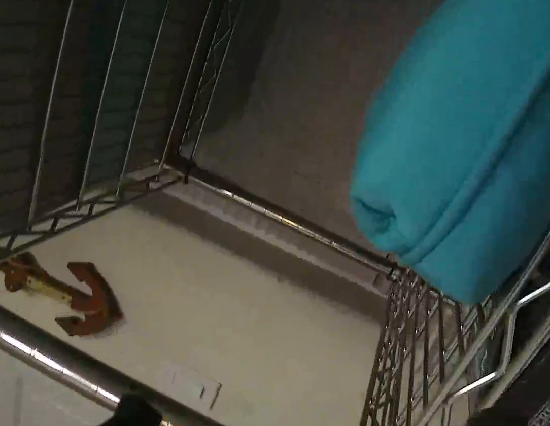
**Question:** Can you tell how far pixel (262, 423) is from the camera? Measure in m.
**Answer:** 0.90 meters.

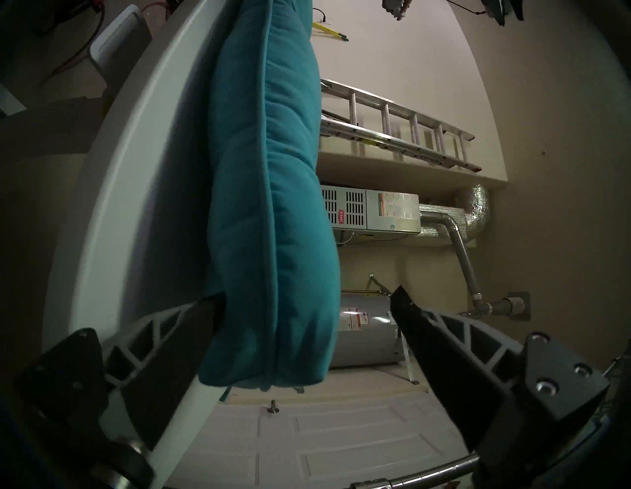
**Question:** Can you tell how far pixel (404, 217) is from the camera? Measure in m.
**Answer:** 1.94 meters.

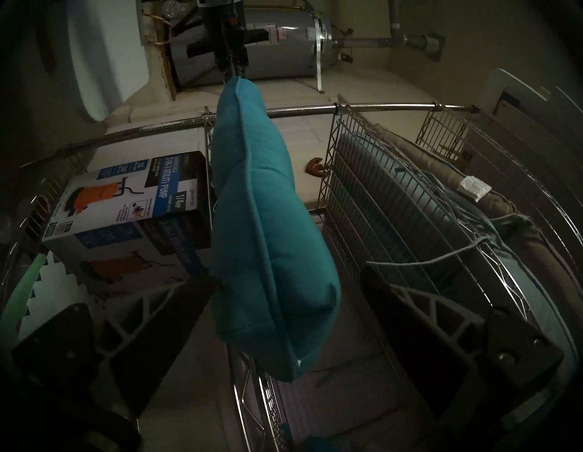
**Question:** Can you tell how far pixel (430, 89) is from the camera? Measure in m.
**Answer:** 2.14 meters.

